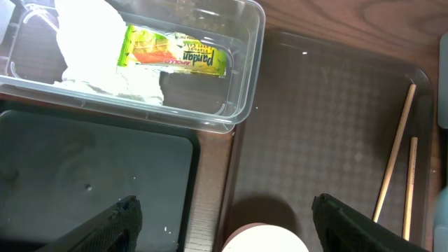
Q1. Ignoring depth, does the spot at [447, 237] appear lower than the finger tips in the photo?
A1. yes

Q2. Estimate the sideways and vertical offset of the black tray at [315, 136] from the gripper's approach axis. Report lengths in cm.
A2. right by 13.3 cm and down by 8.9 cm

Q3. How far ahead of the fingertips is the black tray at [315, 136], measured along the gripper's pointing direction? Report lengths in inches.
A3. 8.9 in

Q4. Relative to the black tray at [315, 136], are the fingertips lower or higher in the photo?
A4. lower

